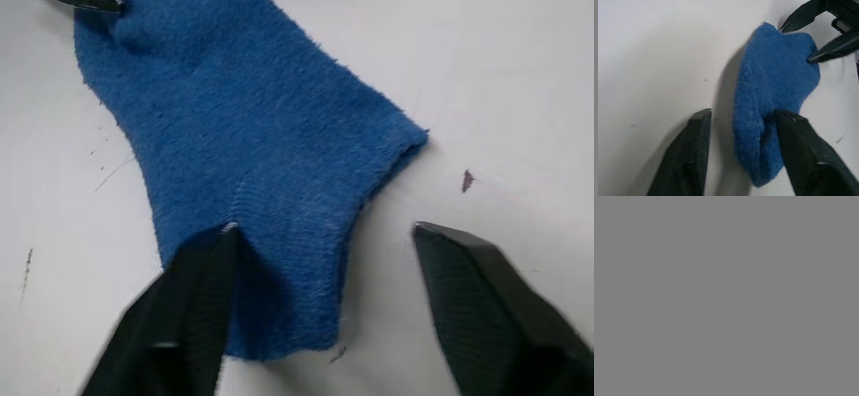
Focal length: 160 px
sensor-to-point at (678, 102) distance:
4.2 in
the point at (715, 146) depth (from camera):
4.0 in
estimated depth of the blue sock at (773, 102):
4.3 in
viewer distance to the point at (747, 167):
3.4 in
